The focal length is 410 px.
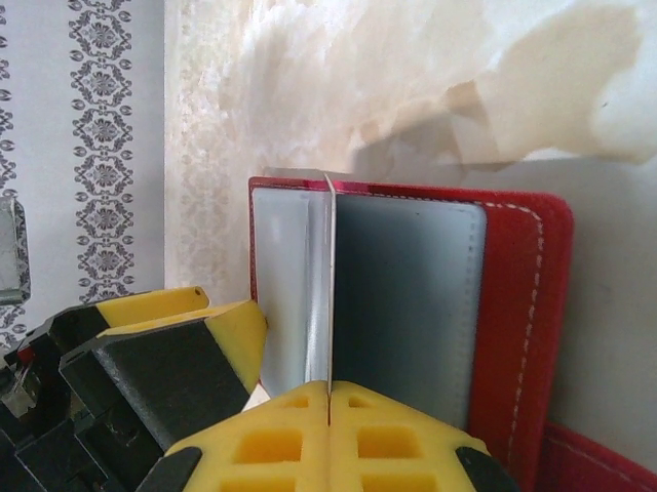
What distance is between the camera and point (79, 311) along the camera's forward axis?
228mm

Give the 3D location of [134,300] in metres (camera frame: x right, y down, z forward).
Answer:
(-0.118, 0.031, 0.244)

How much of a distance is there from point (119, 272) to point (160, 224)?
8.9cm

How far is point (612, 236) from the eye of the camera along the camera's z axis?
0.065m

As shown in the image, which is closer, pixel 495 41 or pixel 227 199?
pixel 495 41

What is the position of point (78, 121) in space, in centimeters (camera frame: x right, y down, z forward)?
(-32.6, -16.8, 52.1)

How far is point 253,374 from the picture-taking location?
157mm

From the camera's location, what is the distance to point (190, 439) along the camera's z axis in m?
0.068

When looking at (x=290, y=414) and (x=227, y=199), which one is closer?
(x=290, y=414)

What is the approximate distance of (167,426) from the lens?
14.2 centimetres

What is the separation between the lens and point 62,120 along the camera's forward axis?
1.682 feet

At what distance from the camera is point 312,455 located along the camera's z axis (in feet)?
0.204

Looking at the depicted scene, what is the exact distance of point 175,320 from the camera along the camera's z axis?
15.3cm

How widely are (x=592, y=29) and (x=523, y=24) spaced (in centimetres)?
1.4

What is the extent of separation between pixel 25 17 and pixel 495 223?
62.5cm

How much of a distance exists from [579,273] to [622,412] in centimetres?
2.3

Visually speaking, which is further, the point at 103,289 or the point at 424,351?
the point at 103,289
